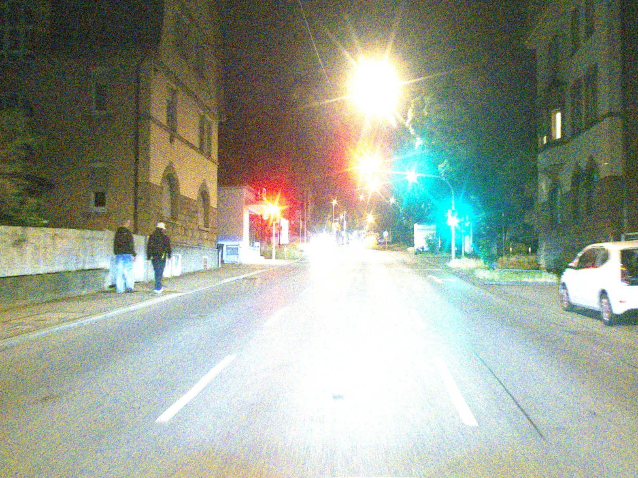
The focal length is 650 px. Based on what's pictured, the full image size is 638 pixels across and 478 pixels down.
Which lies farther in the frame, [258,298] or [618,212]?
[618,212]

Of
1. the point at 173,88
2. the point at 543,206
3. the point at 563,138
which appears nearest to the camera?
the point at 173,88

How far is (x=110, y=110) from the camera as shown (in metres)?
21.7

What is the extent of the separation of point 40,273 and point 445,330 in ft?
28.4

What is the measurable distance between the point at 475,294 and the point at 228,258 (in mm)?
20749

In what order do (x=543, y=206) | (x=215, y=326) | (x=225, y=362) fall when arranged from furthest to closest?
(x=543, y=206) → (x=215, y=326) → (x=225, y=362)

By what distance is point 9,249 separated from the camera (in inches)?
513

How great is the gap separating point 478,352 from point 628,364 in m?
1.93

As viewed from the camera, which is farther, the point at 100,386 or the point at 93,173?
the point at 93,173

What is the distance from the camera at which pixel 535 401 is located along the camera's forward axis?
6390 mm

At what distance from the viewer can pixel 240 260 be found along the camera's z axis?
35.8 meters

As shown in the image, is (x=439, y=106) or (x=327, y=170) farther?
(x=327, y=170)

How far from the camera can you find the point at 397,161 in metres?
74.7

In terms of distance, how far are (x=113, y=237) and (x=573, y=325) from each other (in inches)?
484

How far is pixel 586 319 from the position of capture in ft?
42.3

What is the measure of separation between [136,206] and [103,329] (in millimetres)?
10653

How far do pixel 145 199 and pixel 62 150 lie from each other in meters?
3.16

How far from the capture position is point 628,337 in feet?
34.6

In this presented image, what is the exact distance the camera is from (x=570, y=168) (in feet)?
83.8

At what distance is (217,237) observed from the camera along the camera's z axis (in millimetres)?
30329

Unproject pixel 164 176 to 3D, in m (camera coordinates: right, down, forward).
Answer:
(-5.28, -2.07, 22.66)

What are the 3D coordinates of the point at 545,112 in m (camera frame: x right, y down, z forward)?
(9.61, -5.12, 27.36)

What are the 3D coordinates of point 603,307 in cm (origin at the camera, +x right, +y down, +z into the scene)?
(546, 126, 1233)
